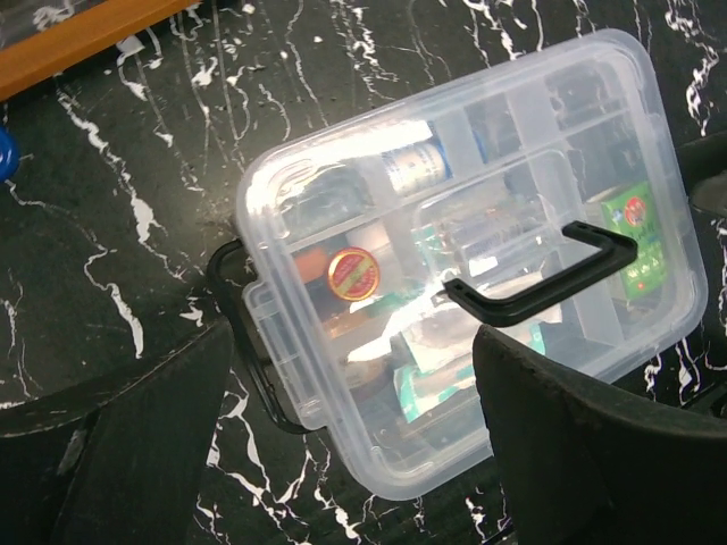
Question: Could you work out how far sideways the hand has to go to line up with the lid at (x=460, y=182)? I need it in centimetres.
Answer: 4.8 centimetres right.

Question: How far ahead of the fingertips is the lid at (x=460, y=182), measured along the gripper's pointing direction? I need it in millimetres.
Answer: Something like 77 millimetres.

